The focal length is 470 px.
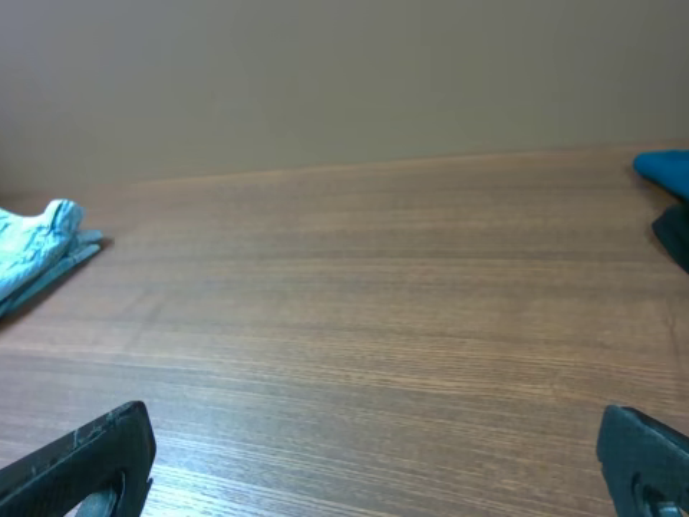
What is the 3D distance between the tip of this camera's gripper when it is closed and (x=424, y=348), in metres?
0.26

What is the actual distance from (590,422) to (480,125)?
1.336 ft

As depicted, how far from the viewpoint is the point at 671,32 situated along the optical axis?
1.460 feet

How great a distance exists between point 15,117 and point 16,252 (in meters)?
0.36

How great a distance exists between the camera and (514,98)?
0.54m

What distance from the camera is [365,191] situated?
584mm

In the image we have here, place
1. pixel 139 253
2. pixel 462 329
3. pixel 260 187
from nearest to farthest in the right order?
pixel 462 329 → pixel 139 253 → pixel 260 187

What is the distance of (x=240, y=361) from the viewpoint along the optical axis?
0.38 m

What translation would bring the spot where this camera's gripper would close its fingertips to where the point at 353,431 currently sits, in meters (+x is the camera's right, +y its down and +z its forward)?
(-0.002, 0.077, 0.207)

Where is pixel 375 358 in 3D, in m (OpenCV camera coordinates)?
(0.024, 0.075, 0.349)

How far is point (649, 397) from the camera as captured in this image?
0.867ft

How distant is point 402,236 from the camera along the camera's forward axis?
478 millimetres

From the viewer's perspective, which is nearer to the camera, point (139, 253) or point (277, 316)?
point (277, 316)

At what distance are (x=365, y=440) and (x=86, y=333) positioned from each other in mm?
319

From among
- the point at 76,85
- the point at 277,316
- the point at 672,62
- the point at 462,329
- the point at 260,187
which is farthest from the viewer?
the point at 76,85

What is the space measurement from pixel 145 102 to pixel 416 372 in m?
0.60

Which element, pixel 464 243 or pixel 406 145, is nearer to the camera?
pixel 464 243

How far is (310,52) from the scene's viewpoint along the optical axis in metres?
0.58

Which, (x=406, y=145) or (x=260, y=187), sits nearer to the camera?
(x=406, y=145)

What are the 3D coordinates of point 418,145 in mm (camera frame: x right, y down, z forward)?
(100, -150, 613)

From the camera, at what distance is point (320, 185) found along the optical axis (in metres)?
0.63

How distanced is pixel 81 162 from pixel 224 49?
14.90 inches

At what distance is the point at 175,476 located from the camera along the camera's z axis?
309mm

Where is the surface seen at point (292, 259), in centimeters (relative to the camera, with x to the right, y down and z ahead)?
(-5.3, 0.1, 49.3)

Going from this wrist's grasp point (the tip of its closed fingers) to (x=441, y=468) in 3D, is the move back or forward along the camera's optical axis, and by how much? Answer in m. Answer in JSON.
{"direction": "forward", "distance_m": 0.170}

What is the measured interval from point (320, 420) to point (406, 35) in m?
0.44

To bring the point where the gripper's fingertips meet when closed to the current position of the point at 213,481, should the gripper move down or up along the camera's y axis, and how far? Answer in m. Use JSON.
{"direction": "down", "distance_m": 0.105}
